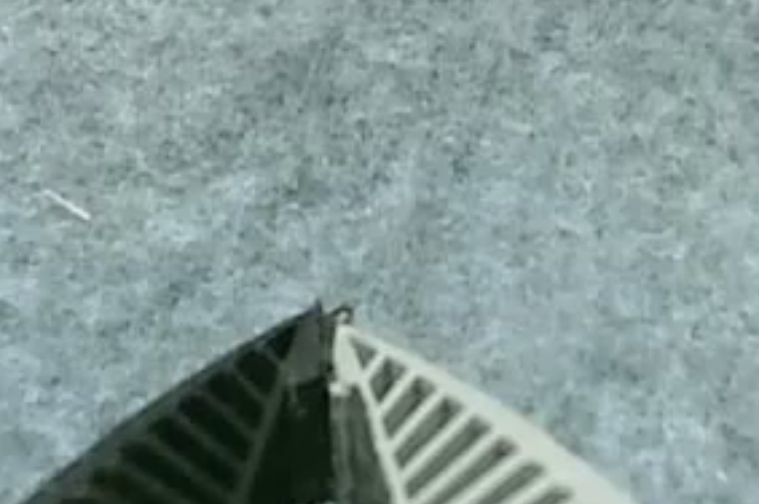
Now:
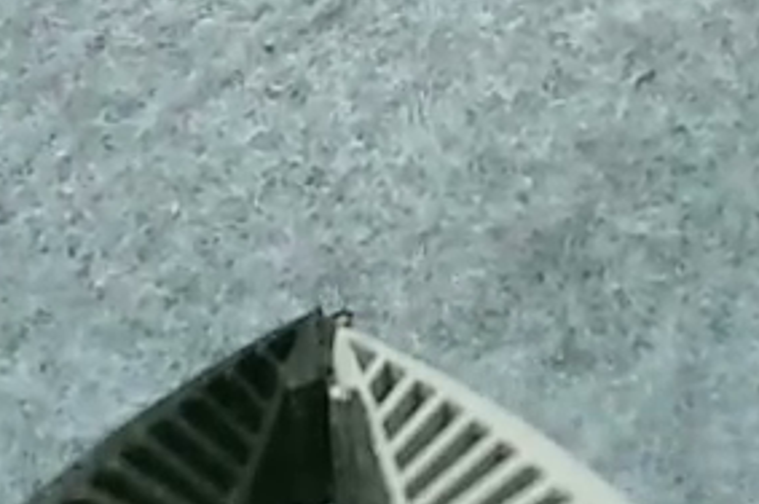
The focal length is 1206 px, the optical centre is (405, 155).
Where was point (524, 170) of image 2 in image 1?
out of view
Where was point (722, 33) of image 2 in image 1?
out of view
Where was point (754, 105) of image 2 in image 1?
out of view
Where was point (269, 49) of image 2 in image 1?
out of view
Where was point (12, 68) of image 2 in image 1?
out of view
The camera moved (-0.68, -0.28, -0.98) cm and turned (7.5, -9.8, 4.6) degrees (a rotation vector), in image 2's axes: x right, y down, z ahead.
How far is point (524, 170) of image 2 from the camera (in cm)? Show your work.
Same point in image 1: out of view, so can't triangulate
Estimated depth ≈ 15.5 cm
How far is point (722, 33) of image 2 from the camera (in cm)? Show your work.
Same point in image 1: out of view, so can't triangulate
Estimated depth ≈ 15.2 cm
